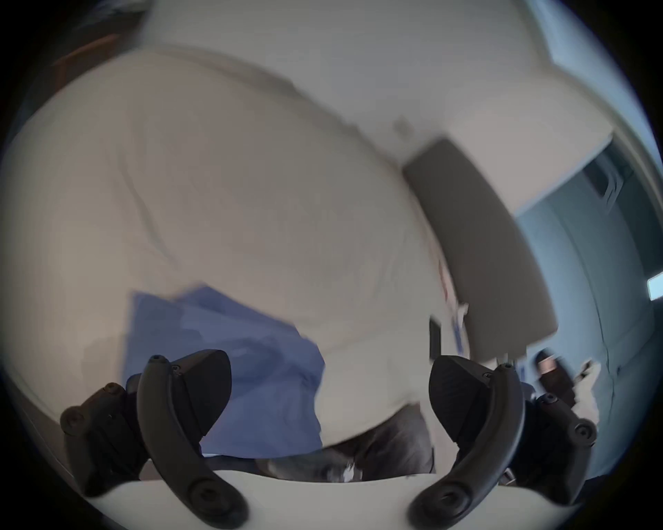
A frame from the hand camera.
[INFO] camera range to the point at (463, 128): 1068 millimetres.
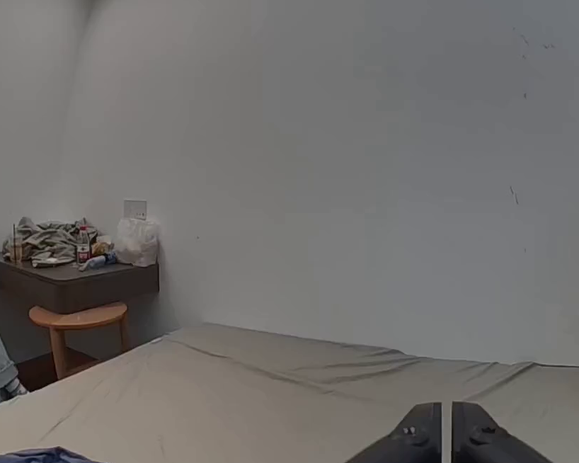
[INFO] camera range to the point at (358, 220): 1566 millimetres.
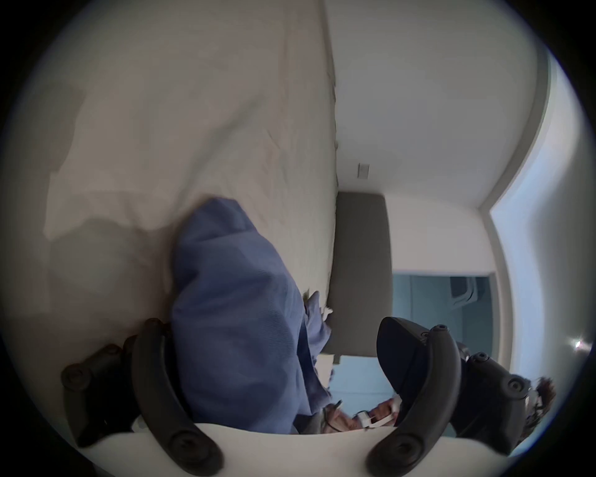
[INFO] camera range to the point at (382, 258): 1134 millimetres.
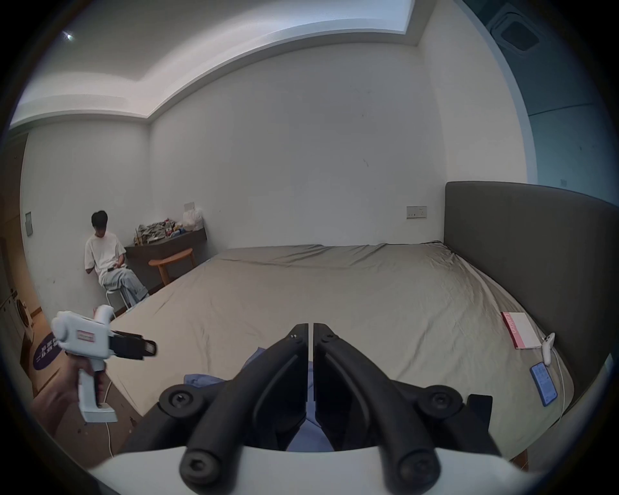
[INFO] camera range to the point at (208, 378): 390 millimetres.
